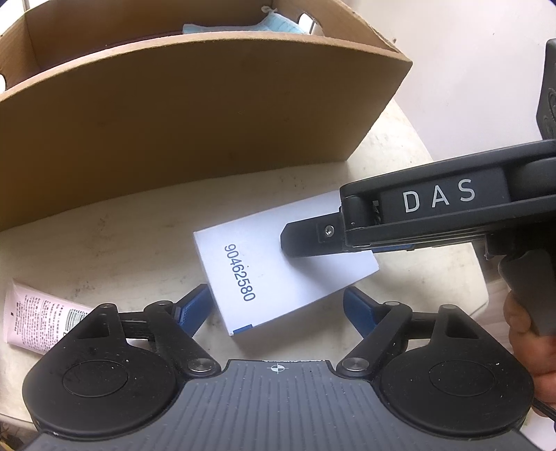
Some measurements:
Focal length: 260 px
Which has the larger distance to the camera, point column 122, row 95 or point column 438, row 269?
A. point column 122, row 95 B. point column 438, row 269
B. point column 438, row 269
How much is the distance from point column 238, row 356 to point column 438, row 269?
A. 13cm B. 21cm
B. 21cm
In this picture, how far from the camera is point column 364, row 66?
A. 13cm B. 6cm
A. 13cm
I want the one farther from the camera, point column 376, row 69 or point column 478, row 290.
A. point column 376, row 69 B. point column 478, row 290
B. point column 478, row 290
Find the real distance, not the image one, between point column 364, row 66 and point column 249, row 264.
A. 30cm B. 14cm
B. 14cm
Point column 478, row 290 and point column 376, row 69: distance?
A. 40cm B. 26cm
B. 26cm
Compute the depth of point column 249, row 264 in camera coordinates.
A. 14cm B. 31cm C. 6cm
A. 14cm
